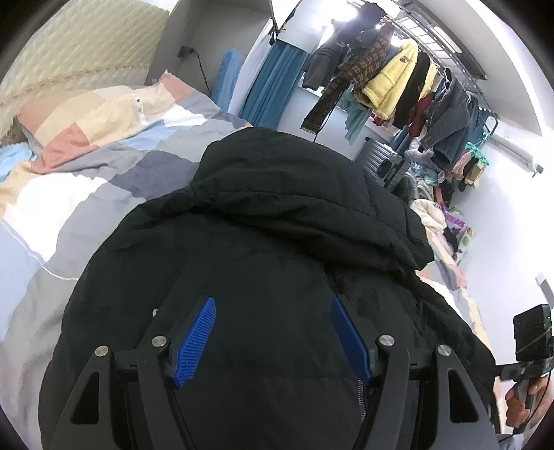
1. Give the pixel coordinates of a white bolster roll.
No white bolster roll in view.
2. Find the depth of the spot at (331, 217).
10.9 inches.
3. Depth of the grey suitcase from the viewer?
72.6 inches.
